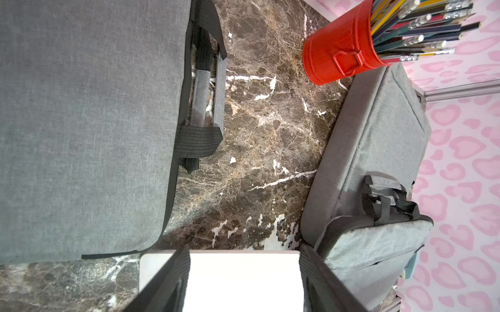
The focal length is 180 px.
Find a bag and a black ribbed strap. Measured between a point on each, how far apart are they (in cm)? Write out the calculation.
Bag: at (98, 139), depth ≈ 16.6 cm
Black ribbed strap: at (198, 141), depth ≈ 21.5 cm
Difference in the image plane ≈ 8.2 cm
Depth difference = 21.5 - 16.6 = 4.9 cm
Distance = √(difference in the image plane² + depth difference²) = √(8.2² + 4.9²) = 9.6 cm
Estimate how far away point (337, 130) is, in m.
0.36
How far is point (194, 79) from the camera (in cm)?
23.4
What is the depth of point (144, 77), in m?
0.18
